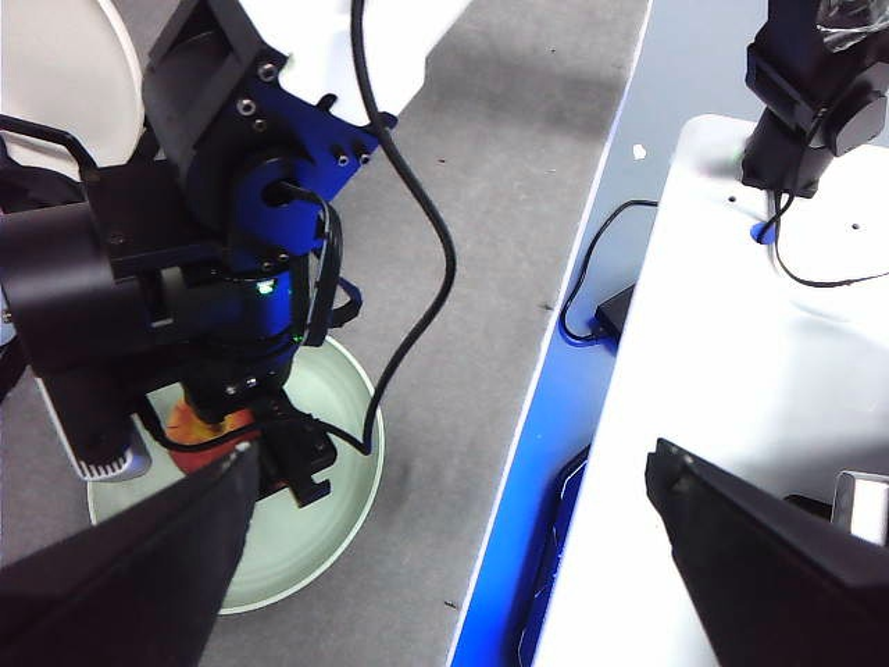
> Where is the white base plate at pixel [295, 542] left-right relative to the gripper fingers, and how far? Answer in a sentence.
The horizontal offset in the image from the tool tip to the white base plate at pixel [295, 542] is 10.6 cm to the left.
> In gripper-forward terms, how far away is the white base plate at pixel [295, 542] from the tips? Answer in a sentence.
Along where the gripper points, the separation between its tips and the white base plate at pixel [295, 542] is 23.1 cm.
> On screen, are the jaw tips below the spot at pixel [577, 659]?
No.
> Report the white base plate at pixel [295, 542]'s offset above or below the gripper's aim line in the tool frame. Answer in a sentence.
In the gripper's own frame, the white base plate at pixel [295, 542]'s up/down displacement from the approach line is 20.5 cm down.
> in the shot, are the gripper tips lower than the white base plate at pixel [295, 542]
No.
